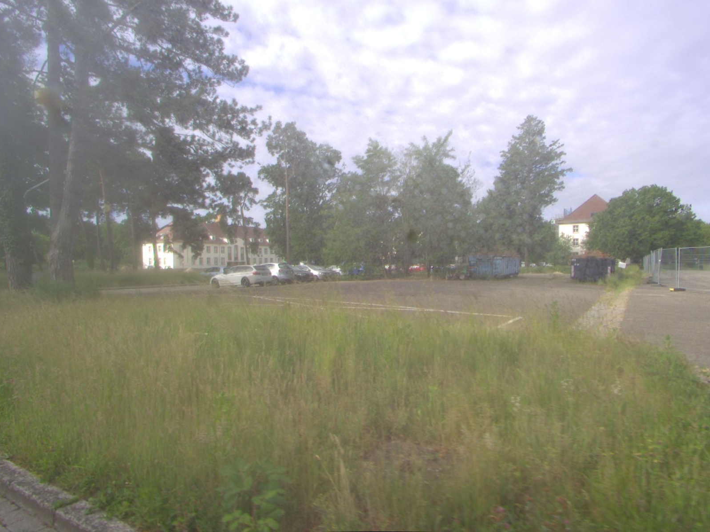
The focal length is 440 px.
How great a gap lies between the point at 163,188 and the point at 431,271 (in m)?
19.2

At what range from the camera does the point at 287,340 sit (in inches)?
229

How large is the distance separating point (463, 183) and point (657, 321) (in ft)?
71.3

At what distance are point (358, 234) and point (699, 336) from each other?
2506 cm

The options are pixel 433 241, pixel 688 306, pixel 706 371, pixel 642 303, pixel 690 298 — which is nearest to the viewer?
pixel 706 371

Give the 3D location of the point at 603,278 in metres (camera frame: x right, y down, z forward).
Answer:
(16.08, 0.77, 27.29)

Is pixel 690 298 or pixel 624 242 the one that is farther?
pixel 624 242

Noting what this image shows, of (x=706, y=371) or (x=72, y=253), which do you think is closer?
(x=706, y=371)

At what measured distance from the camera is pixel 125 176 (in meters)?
22.1

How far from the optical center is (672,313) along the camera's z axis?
12.1 m

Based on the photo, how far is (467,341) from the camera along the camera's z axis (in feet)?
15.7

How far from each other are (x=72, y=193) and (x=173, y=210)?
28.6 metres

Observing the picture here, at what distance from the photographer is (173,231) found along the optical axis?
42.8 m

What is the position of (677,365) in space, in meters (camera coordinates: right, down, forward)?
(4.07, 1.21, 5.26)

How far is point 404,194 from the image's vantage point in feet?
109

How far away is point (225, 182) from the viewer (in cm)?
2038

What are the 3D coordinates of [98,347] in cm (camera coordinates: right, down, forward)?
(-272, 84, 477)

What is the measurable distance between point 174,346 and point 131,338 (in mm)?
612

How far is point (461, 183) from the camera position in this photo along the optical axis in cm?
3137

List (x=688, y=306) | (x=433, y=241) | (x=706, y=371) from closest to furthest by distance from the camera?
(x=706, y=371) → (x=688, y=306) → (x=433, y=241)

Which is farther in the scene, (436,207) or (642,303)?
(436,207)

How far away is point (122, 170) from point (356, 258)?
59.1 ft

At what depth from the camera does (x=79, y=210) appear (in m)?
16.8
